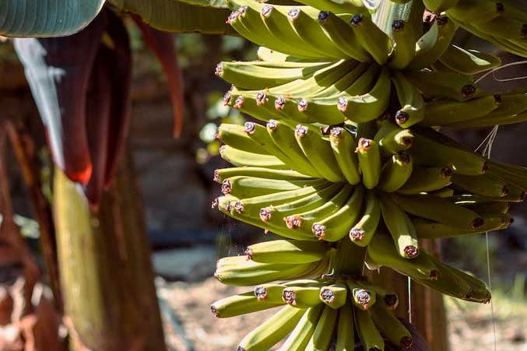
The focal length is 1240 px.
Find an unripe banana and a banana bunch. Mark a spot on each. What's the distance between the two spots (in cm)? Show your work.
Unripe banana: at (265, 73), depth ≈ 128.3 cm
Banana bunch: at (361, 185), depth ≈ 127.9 cm
Offset across the image ≈ 15.3 cm
Depth offset = 128.3 - 127.9 = 0.4 cm
Distance = sqrt(offset across the image^2 + depth offset^2) = sqrt(15.3^2 + 0.4^2) = 15.3 cm
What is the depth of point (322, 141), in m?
1.222
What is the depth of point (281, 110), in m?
1.200
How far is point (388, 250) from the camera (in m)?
1.263
